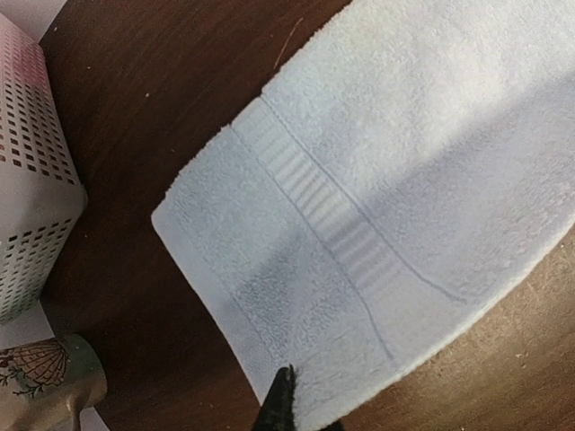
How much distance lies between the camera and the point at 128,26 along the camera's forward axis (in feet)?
0.662

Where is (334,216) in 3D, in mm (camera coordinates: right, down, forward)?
(19, -4, 146)

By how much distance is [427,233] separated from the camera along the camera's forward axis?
0.132m

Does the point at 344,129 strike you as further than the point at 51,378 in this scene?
No

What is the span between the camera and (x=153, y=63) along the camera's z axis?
0.191 m

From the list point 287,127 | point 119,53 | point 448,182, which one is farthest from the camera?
point 119,53

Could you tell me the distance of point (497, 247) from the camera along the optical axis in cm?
12.1

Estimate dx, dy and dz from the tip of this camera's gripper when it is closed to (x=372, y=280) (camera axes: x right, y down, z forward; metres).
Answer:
(0.036, -0.026, 0.048)

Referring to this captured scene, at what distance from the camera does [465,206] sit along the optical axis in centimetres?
12.5

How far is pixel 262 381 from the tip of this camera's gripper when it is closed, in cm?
8.7

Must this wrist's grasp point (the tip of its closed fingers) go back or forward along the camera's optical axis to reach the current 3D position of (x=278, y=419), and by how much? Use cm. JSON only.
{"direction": "back", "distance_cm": 3.0}

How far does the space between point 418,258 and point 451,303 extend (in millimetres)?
28

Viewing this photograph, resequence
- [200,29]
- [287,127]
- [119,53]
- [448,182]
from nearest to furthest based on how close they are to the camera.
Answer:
[448,182] → [287,127] → [200,29] → [119,53]

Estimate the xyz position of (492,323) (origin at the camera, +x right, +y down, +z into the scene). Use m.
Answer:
(0.103, 0.052, 0.129)

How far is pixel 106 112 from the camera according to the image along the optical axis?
0.682ft

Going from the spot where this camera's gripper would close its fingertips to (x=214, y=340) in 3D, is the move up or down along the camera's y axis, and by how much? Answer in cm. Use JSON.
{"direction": "down", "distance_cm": 2.2}

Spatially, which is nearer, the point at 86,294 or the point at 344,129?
the point at 344,129

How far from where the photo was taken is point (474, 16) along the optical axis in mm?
115

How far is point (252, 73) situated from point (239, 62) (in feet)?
0.043

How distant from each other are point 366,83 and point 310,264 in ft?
0.314

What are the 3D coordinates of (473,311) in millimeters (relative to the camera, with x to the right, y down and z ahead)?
(86, 42, 126)

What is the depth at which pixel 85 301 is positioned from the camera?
226mm

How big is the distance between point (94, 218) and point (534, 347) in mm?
321

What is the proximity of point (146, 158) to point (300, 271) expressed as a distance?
5.29 inches

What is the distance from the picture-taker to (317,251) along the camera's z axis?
0.149 meters

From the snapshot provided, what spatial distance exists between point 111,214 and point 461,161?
0.236 metres
